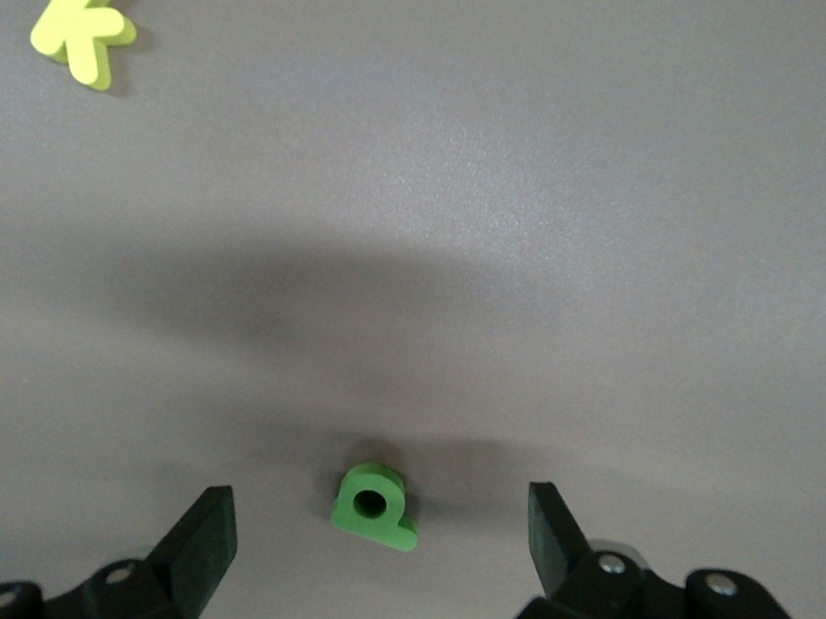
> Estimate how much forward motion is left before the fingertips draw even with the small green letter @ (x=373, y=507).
1.4 centimetres
